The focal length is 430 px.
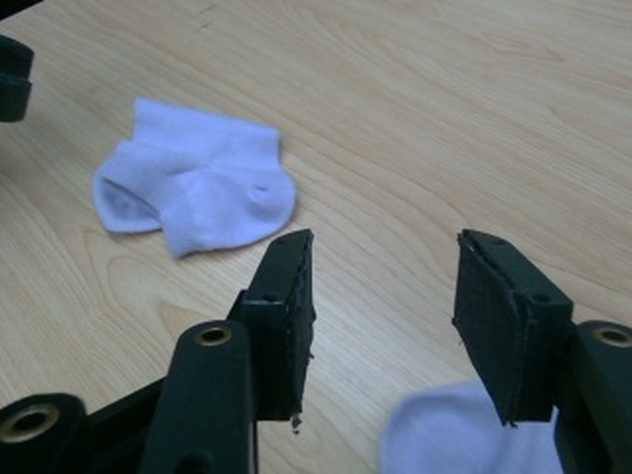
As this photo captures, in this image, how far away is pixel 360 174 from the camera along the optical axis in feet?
0.78

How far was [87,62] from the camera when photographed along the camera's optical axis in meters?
0.34

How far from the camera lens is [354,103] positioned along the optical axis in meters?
0.27

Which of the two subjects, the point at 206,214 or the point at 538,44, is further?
the point at 538,44

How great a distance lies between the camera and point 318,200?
0.757 ft

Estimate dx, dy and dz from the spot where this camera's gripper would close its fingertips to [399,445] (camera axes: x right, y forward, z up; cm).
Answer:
(1.3, 4.3, -7.0)

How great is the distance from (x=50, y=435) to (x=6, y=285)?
0.21m

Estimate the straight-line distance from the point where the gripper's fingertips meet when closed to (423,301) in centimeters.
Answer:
8.6

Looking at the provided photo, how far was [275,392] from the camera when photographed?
7.5 centimetres

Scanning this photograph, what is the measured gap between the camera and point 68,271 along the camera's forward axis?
0.23m

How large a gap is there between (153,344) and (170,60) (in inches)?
8.92

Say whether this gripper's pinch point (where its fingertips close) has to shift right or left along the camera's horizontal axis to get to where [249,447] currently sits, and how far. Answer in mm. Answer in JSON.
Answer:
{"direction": "left", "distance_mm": 25}

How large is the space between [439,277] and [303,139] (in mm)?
120

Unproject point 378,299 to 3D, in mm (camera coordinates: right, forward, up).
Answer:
(28, 193, -28)

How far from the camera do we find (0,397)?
193mm

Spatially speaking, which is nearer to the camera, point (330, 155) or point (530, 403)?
point (530, 403)

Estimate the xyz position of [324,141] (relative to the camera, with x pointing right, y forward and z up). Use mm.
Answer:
(6, 256, 57)

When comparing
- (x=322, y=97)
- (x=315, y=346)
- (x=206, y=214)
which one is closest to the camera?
(x=315, y=346)

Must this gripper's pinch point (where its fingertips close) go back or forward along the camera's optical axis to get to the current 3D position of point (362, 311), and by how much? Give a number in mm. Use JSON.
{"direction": "forward", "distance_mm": 80}

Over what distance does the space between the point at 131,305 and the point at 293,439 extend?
101mm

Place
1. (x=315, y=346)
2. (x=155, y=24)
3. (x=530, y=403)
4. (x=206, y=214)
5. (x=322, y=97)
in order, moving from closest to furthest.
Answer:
(x=530, y=403) < (x=315, y=346) < (x=206, y=214) < (x=322, y=97) < (x=155, y=24)

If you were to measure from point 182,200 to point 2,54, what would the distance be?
0.436 ft

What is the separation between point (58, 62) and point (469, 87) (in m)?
0.31

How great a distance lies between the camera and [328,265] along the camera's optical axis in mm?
207

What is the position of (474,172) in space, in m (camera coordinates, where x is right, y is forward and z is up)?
(0.086, 0.227, 0.035)

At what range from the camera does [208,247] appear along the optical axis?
0.22m
